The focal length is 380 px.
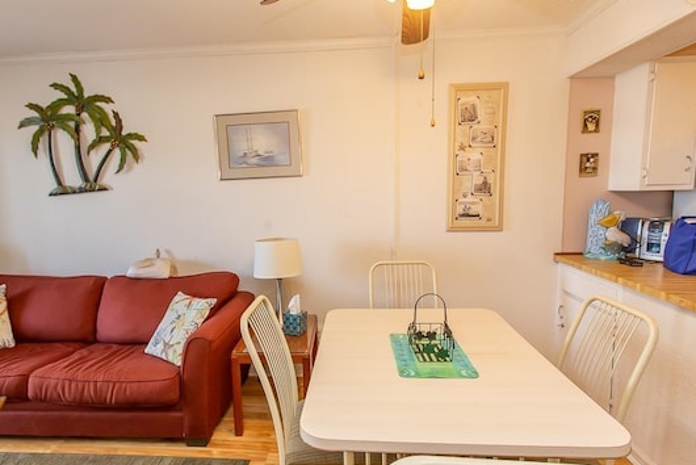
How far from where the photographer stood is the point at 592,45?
2353 millimetres

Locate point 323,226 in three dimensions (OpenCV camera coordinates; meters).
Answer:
(-0.19, -0.04, 2.79)

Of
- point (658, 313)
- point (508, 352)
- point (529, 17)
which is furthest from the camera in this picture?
point (529, 17)

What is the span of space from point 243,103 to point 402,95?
1.14 metres

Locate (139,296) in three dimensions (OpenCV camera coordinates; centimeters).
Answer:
(-143, 44, 249)

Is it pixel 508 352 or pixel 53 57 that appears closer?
pixel 508 352

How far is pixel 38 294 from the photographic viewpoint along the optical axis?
98.5 inches

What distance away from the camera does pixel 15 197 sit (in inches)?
110

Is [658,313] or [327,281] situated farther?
[327,281]

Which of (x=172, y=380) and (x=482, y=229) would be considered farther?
(x=482, y=229)

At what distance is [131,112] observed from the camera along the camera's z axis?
2.74 m

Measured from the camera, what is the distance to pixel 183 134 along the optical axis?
2.76 m

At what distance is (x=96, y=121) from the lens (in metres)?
2.69

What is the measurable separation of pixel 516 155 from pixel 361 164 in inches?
42.5

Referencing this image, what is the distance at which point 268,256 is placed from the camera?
7.64 feet

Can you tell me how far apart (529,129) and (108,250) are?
324 cm

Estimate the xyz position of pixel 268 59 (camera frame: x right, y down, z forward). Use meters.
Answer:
(-0.57, -1.23, 2.69)

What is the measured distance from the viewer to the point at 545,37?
104 inches

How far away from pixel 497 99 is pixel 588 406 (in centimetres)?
212

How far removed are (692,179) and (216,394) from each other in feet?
10.1

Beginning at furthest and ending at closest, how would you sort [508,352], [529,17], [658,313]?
[529,17] > [658,313] > [508,352]

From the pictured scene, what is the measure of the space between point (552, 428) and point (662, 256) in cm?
193

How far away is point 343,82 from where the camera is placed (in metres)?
2.70
